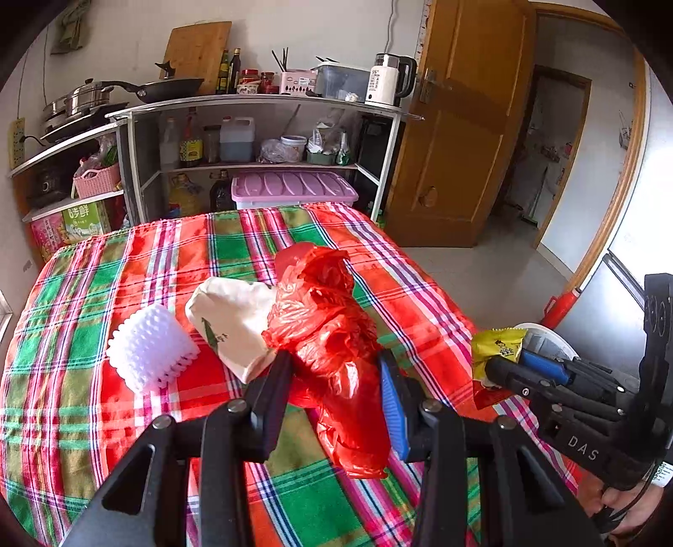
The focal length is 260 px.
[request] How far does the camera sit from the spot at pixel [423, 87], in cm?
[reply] 82.1
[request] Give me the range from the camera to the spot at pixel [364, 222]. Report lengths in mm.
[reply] 424
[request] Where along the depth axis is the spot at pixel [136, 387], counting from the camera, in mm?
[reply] 136
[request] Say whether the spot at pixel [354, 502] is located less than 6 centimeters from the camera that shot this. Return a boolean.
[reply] False
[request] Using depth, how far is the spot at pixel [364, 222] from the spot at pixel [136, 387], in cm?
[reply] 39.1
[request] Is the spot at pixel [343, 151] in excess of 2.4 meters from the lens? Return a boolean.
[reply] False
